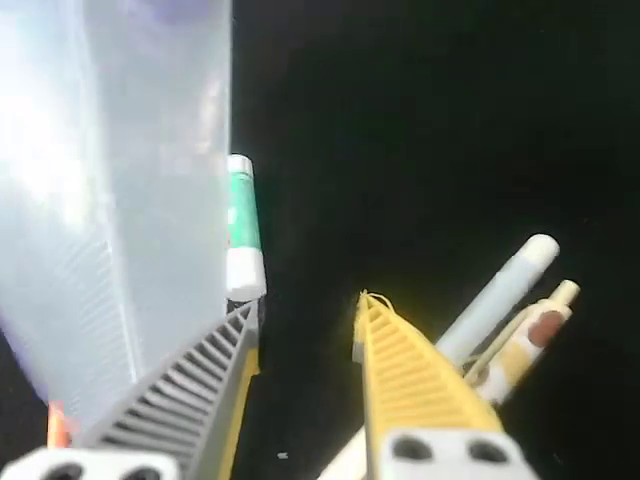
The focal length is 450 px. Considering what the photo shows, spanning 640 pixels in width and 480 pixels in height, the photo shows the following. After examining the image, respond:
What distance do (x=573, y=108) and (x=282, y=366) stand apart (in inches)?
7.30

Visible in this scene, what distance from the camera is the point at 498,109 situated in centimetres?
23.5

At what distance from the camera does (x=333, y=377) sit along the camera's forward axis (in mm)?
203

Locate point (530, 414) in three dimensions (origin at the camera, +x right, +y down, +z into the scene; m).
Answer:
(0.081, 0.066, 0.166)

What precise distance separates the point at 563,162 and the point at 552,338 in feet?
0.28

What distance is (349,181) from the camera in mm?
253

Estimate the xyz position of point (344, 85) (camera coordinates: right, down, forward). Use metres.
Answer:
(0.024, -0.095, 0.291)

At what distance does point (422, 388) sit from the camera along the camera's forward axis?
0.301ft

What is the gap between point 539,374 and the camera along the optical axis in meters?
0.17

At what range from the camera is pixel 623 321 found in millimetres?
169

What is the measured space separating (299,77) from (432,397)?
26.6cm

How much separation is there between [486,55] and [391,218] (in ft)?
0.36

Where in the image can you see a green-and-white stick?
[240, 225]

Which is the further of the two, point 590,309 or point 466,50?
point 466,50

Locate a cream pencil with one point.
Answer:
(530, 334)

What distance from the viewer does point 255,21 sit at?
0.37m

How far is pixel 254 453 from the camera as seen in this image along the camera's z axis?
0.20 metres

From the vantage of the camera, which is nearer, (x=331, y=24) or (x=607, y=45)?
(x=607, y=45)

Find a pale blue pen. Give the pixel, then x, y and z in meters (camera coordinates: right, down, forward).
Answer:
(495, 295), at (0.070, 0.023, 0.170)
